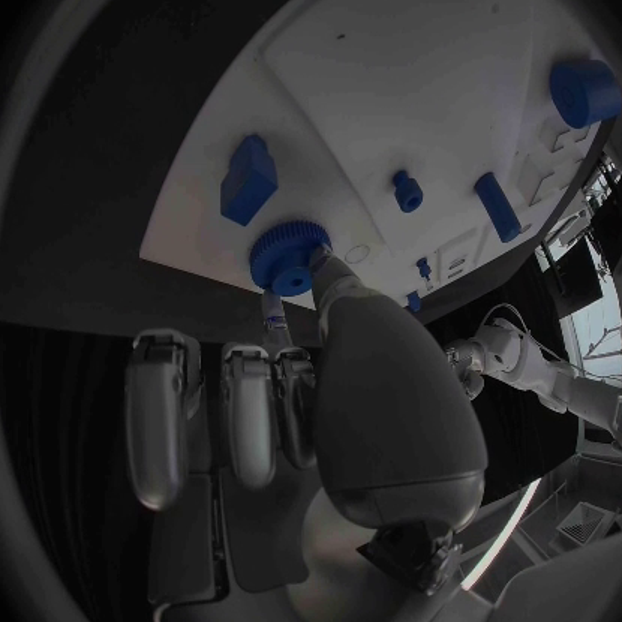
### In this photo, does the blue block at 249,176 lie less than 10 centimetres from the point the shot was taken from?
Yep.

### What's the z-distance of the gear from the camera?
12.3 centimetres.

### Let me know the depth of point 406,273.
23.1 centimetres.

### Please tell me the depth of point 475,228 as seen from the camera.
16.8 centimetres.

